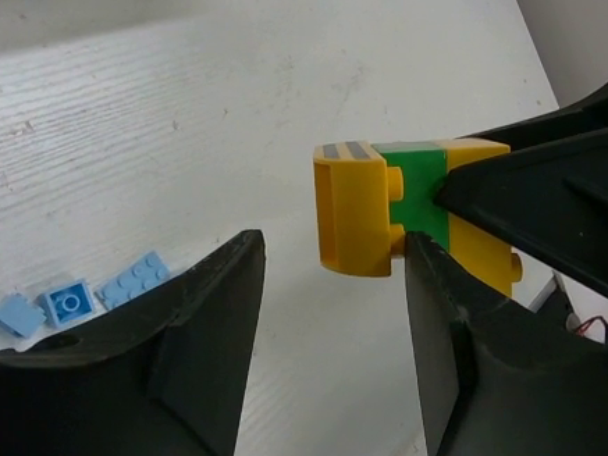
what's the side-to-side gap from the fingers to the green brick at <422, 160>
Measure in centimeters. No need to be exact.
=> 2 cm right
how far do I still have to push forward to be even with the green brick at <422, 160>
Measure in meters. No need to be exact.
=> 0.02 m
